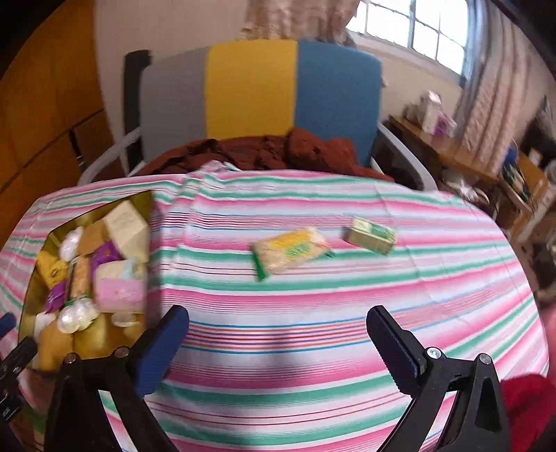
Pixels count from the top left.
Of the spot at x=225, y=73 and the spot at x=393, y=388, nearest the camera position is the spot at x=393, y=388.
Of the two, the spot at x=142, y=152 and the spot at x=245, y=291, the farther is the spot at x=142, y=152.
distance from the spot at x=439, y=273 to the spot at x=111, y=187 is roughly 73 cm
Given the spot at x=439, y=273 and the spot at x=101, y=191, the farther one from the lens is the spot at x=101, y=191.
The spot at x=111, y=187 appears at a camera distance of 41 cm.
